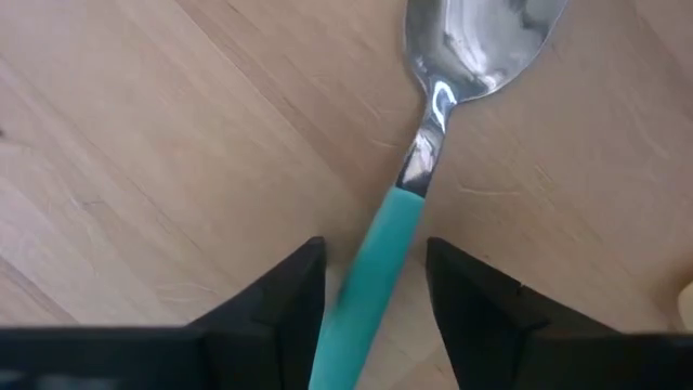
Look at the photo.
### Give the lateral move that would center the gripper on the teal-handled spoon at (433, 142).
Right by 13 millimetres.

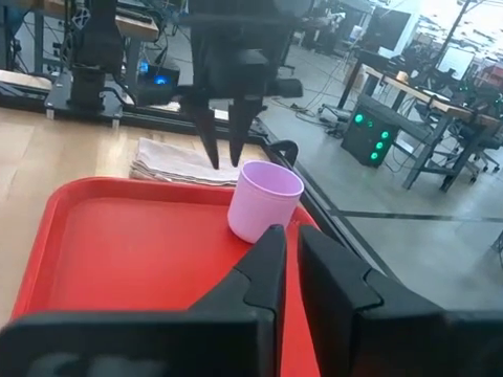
### Give the lateral move that would center the gripper on the lilac cup.
Left by 5 millimetres.

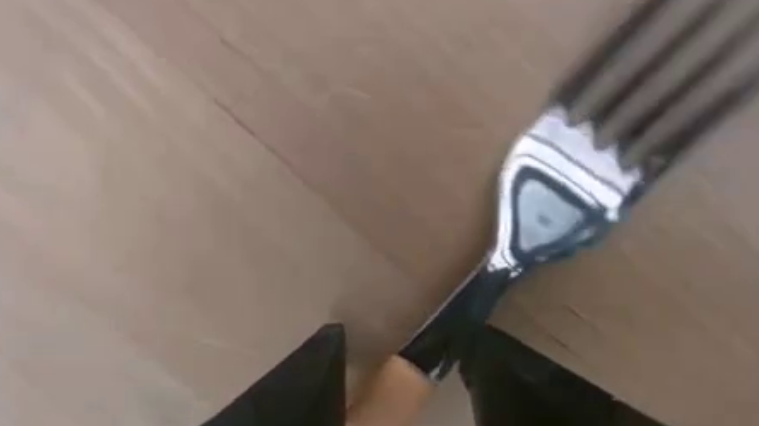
### Give the lateral move that would center the gripper on the fork at (554, 206).
Right by 23 millimetres.

